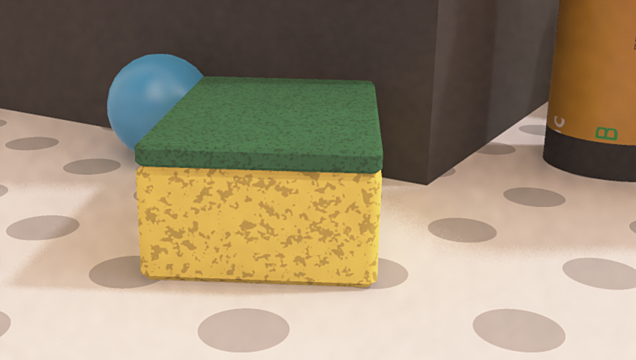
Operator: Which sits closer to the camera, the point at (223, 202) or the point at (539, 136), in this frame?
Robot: the point at (223, 202)
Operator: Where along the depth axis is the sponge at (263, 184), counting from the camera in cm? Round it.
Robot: 21 centimeters
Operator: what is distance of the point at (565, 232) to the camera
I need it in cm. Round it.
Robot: 26 centimeters
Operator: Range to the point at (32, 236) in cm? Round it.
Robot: 25 centimeters
